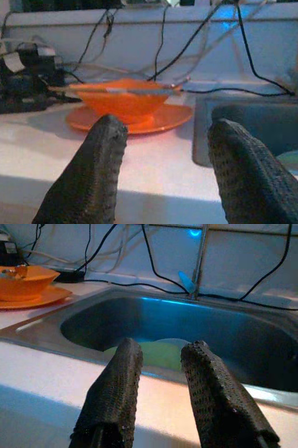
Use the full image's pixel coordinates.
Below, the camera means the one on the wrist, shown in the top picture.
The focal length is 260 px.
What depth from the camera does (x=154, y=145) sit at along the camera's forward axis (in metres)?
0.359

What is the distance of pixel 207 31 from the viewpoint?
685 millimetres

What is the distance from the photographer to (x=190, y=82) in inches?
29.11

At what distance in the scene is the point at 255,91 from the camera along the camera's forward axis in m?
0.699

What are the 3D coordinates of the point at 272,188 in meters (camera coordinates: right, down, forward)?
(0.031, 0.019, 0.063)

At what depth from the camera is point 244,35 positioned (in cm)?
61.3

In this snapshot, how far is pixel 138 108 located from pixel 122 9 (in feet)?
1.359

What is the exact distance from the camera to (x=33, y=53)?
0.725 m

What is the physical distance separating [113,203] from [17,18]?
35.87 inches

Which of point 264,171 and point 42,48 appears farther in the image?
point 42,48

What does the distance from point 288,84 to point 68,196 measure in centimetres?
72.9

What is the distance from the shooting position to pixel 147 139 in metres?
0.382

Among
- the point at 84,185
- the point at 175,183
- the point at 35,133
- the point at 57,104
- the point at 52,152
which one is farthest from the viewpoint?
the point at 57,104

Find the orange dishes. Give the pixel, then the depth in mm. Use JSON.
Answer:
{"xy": [125, 100], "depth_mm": 391}

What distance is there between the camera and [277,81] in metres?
0.692

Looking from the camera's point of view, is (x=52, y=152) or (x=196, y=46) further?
(x=196, y=46)

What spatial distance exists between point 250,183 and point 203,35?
0.673 meters

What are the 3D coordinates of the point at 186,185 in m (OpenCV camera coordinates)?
(0.038, 0.075, 0.257)
